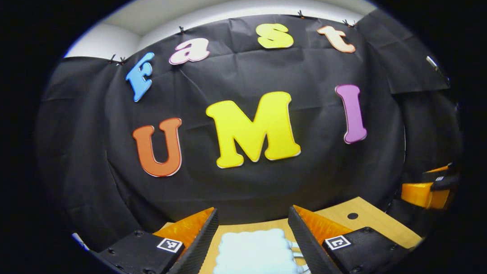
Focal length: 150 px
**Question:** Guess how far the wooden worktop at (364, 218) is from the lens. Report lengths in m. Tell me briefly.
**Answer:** 0.329 meters or so.

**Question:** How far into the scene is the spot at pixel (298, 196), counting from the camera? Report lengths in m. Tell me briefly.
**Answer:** 0.509 meters, roughly.

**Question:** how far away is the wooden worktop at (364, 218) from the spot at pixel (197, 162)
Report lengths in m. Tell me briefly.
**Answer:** Close to 0.751 meters.

